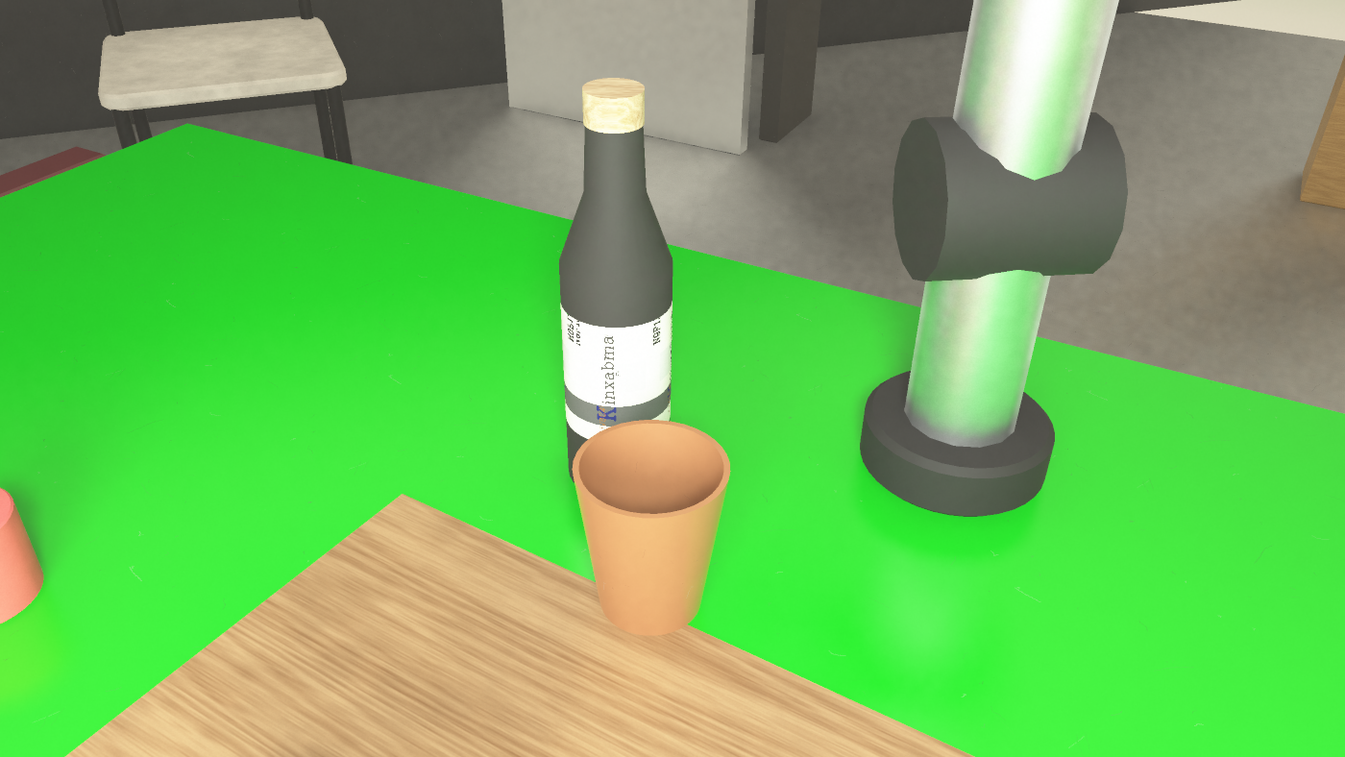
Q1. Is the distance from the camera to point (x=157, y=739) smaller than the distance from the camera to point (x=1289, y=104)? Write 1 for yes and 0 for no.
A1. 1

Q2. Distance of point (x=1028, y=189) from the lens? Report lengths in centimetres. No need to be exact.
A2. 53

Q3. Depth estimate for the cup seen at (x=650, y=549), please. Report lengths in centimetres. No need to be exact.
A3. 50

